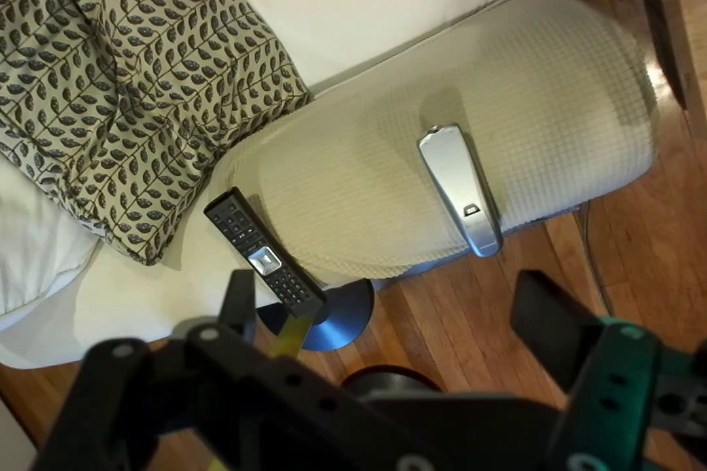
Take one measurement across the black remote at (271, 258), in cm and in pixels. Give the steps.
True span ≈ 19.6 cm
Edge pixels: (218, 197), (317, 312)
Span in the image = √((317 - 218)² + (312 - 197)²) = 152 px
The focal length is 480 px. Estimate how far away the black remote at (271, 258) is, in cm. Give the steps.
Depth = focal length · true span / span in the image = 480 · 19.6 / 152 = 61.9 cm
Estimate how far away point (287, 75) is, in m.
0.71
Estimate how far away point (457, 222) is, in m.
0.53
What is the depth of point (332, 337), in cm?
133.1
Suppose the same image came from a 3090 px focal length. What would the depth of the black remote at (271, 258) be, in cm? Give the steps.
Depth = focal length · true span / span in the image = 3090 · 19.6 / 152 = 398.4 cm
